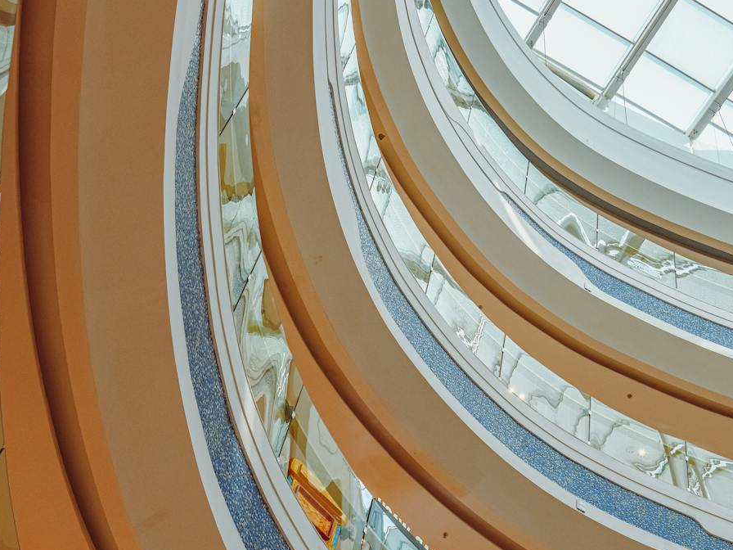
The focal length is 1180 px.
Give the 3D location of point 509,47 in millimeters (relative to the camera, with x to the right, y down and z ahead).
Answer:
(1624, -2573, 13424)

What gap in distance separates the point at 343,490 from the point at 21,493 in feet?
10.4

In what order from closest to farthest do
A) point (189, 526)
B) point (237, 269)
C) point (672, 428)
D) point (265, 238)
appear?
point (189, 526) < point (237, 269) < point (265, 238) < point (672, 428)

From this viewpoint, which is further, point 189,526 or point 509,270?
point 509,270

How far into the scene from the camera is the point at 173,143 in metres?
4.52

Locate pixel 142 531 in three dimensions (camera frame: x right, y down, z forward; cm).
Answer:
(-95, 109, 502)

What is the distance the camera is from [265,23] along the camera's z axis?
22.0 feet

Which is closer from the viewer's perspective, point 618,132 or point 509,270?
point 509,270

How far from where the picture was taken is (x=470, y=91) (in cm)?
1236

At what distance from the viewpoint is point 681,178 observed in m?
13.7

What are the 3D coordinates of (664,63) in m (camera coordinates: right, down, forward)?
(3.89, -2.75, 15.30)

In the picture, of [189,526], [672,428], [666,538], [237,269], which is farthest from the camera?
[672,428]

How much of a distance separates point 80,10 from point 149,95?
0.39 meters

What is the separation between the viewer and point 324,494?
7444 millimetres

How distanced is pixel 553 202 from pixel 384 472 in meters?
4.70

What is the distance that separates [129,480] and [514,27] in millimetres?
10645

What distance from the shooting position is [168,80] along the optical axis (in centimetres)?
433

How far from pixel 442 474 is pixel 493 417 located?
2.90 ft

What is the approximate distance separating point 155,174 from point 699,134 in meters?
12.2

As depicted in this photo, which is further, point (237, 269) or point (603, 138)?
point (603, 138)

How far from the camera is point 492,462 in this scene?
9.01 metres

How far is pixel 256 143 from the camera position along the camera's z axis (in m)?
7.13

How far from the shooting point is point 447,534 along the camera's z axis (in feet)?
30.6
